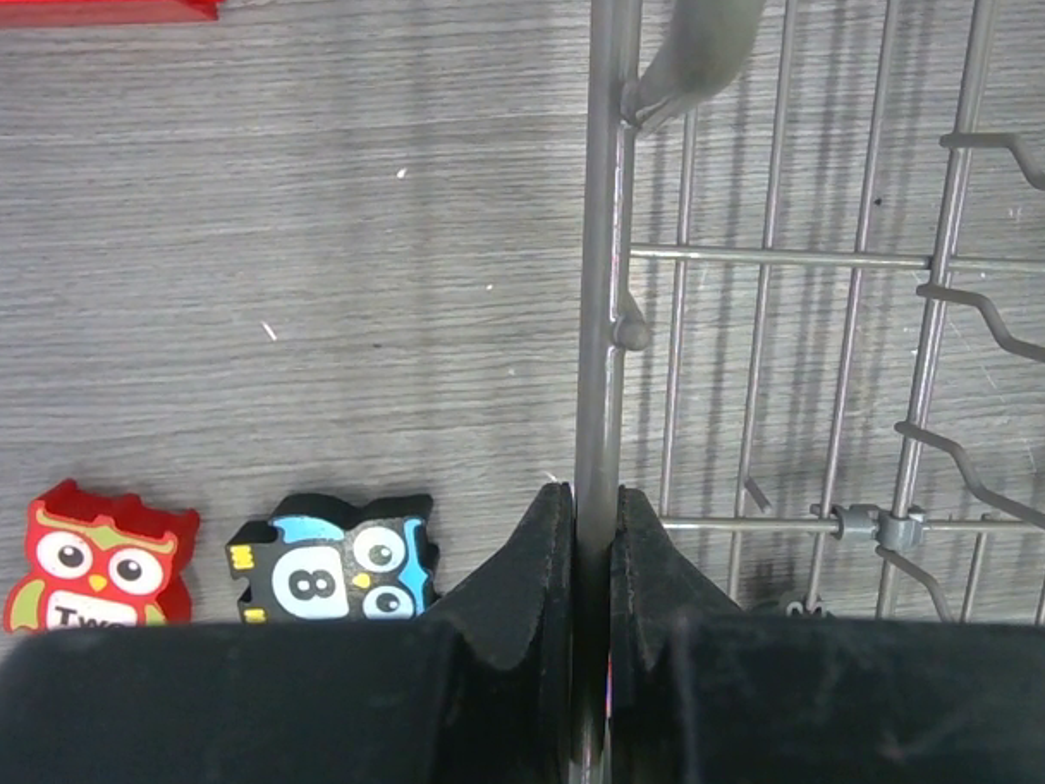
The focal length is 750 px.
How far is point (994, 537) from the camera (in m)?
0.297
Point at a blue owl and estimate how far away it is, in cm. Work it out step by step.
Pixel: (336, 561)
Endpoints: (227, 559), (437, 554)
Apparent size = √((437 − 227)² + (559 − 554)²) = 210 px
Real size ≈ 7.1 cm
Distance from the camera = focal length × real size ÷ apparent size = 750 × 7.1 ÷ 210 = 25.4 cm
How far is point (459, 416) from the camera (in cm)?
26.4
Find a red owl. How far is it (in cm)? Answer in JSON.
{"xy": [107, 545], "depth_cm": 24.9}
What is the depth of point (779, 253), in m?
0.246
